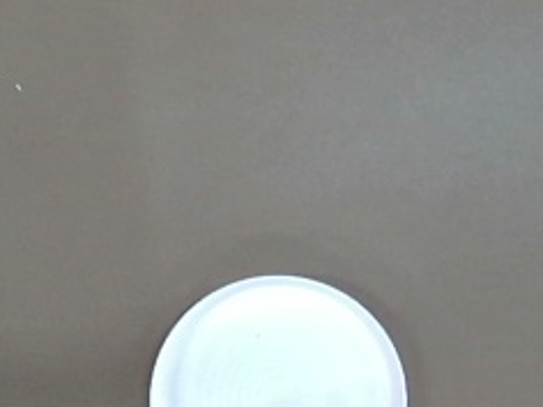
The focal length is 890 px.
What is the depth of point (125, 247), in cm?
64.7
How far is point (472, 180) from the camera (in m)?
0.634
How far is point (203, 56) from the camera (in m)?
0.627
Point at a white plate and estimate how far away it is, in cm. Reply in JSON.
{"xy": [272, 369], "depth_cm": 65.2}
